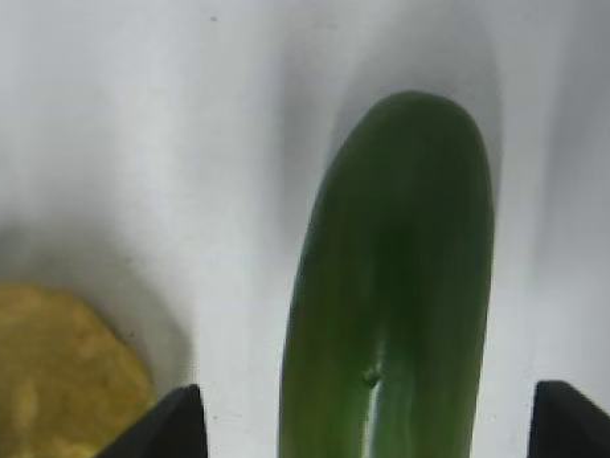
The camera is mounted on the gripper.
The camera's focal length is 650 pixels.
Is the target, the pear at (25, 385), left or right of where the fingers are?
Left.
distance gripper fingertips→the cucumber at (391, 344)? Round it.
Approximately 2cm.
